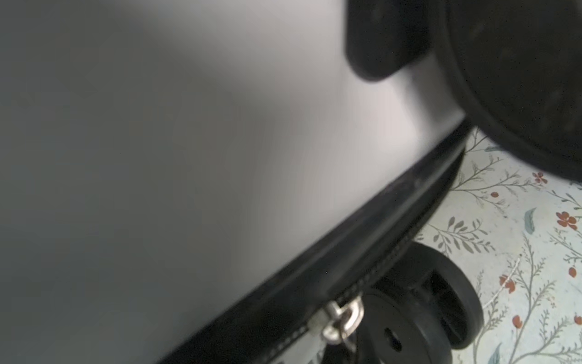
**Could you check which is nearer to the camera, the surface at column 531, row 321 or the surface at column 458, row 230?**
The surface at column 531, row 321

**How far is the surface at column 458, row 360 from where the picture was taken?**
~0.176 m

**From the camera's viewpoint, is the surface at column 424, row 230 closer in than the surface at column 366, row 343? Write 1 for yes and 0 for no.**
0

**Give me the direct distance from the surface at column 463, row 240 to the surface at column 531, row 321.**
~0.065 m

